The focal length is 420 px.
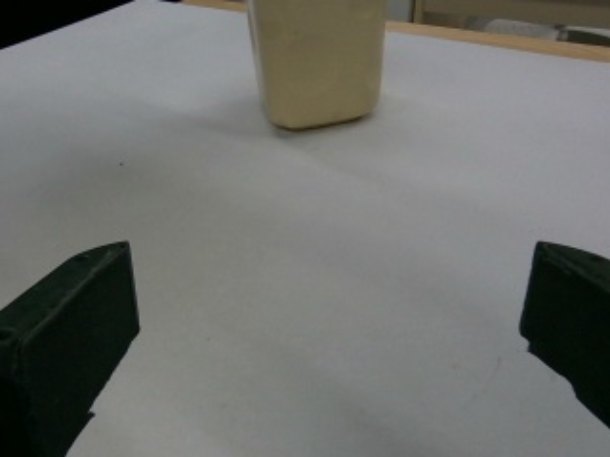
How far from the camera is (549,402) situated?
149mm

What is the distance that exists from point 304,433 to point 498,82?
1.002 ft

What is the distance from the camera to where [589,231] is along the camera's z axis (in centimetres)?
20.8

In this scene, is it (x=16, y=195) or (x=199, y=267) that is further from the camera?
(x=16, y=195)

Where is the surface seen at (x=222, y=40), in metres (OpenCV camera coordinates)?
(-0.091, -0.207, 0.452)

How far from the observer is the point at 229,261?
0.21 metres

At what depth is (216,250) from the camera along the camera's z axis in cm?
21.5

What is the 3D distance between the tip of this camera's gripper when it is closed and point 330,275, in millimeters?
87

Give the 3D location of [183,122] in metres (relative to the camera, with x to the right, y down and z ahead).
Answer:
(-0.094, -0.082, 0.319)

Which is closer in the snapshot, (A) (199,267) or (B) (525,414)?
(B) (525,414)

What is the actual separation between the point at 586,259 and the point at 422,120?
232mm

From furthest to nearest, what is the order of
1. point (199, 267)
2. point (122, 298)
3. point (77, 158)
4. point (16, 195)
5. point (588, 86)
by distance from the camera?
point (588, 86), point (77, 158), point (16, 195), point (199, 267), point (122, 298)

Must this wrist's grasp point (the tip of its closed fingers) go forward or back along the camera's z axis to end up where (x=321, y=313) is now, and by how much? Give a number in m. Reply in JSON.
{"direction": "forward", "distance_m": 0.070}

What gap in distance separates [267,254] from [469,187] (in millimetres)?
122

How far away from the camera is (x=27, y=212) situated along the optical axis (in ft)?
0.82

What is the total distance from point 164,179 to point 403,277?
162 millimetres

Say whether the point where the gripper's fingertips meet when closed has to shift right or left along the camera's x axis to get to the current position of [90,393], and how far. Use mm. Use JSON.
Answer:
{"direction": "left", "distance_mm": 44}

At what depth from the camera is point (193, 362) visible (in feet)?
0.55

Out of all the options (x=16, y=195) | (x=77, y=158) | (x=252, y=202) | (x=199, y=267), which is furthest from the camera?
(x=77, y=158)

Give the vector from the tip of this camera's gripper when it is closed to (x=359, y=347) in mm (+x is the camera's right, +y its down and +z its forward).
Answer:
(17, 42, 56)

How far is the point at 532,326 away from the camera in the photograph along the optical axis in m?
0.09

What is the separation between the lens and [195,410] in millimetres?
153

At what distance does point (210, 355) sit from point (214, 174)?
5.16 inches

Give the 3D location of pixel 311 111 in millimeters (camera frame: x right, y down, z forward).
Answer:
(4, -79, 281)

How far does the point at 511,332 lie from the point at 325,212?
0.11 meters

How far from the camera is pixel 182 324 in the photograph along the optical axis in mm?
182

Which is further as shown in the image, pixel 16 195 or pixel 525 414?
pixel 16 195
